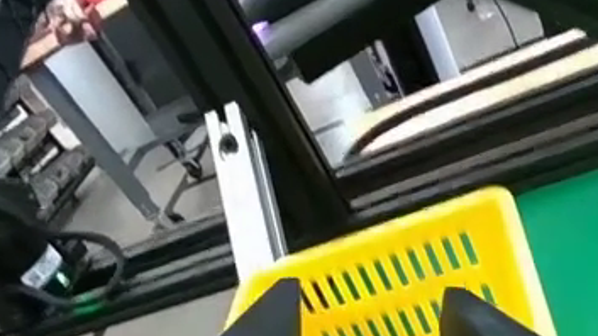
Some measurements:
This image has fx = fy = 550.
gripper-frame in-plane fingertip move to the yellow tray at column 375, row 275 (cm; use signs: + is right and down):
[1, 4]
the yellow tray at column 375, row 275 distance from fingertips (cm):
10
